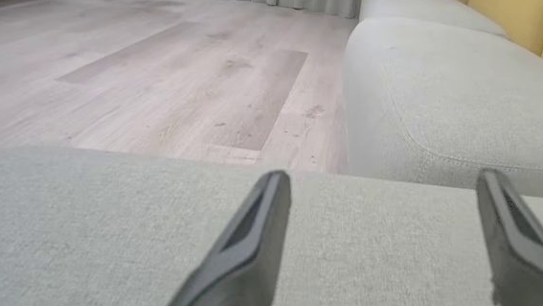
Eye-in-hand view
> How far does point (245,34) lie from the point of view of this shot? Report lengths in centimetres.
260.8
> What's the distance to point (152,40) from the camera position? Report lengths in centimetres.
226.5
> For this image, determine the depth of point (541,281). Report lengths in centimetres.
6.6
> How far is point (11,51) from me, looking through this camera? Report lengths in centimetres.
192.5
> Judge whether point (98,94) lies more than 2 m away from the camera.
no
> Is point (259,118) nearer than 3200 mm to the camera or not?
yes
